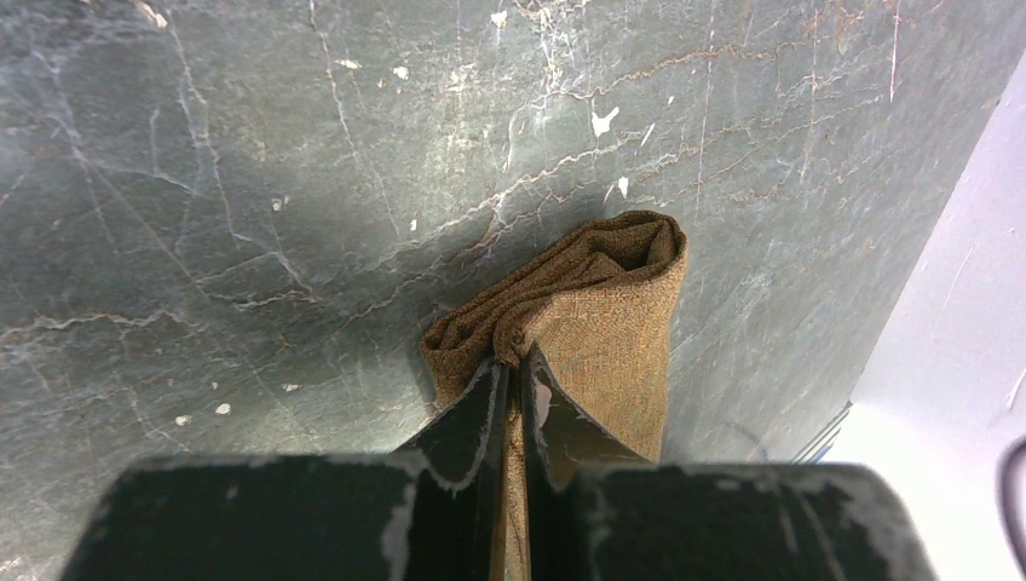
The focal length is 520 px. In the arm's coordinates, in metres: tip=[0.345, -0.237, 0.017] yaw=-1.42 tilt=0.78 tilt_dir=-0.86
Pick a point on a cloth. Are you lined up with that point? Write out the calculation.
Cloth: pixel (586, 301)
Where the gripper would land if it went straight down: (493, 342)
Error right in the image ≈ 0.016 m
Error up in the image ≈ 0.018 m
Image right, in the arm's axes = (cos(yaw), sin(yaw)) = (cos(-1.42), sin(-1.42)) = (0.150, -0.989)
Image up, in the arm's axes = (-sin(yaw), cos(yaw)) = (0.989, 0.150)
Move = error right × image right + error up × image up = 0.016 × (0.150, -0.989) + 0.018 × (0.989, 0.150) = (0.020, -0.013) m
Goal = tip + move = (0.345, -0.237) + (0.020, -0.013) = (0.365, -0.250) m
Distance to move = √(0.020² + (-0.013)²) = 0.024 m
Lined up (within 0.02 m)? 0.024 ≥ 0.02, so no
